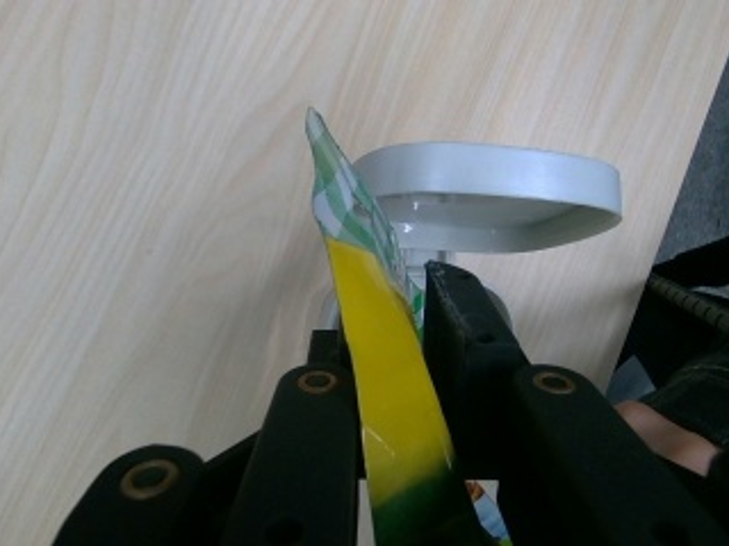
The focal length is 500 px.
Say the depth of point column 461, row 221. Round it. Around 0.18 m.
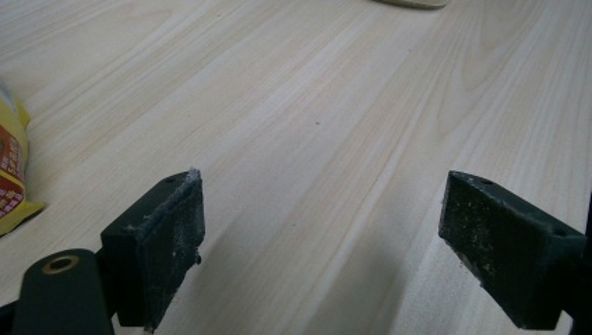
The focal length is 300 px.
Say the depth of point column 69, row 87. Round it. Around 0.15 m.
